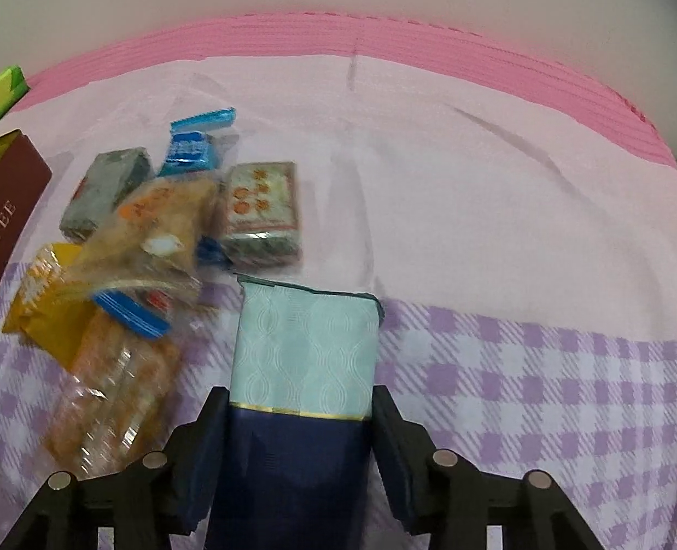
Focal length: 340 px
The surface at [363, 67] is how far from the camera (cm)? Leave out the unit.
24.9
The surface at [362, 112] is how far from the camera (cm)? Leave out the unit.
21.1
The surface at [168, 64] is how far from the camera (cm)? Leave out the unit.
26.1
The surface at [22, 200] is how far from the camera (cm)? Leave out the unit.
15.2
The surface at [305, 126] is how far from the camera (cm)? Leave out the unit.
19.9
